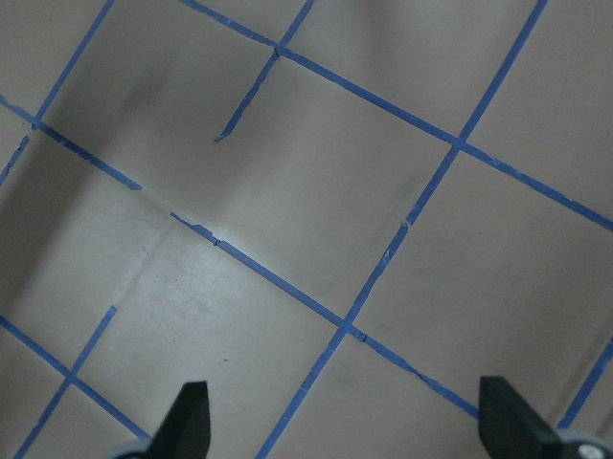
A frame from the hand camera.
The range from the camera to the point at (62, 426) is 20.6 in.
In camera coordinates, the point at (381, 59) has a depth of 20.3 in.
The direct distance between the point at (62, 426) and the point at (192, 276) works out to 9.3 in.
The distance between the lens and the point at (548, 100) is 18.9 in.
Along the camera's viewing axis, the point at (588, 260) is 17.9 in out.
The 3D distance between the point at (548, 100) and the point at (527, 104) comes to 0.9 in.
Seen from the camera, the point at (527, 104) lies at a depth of 19.1 in.
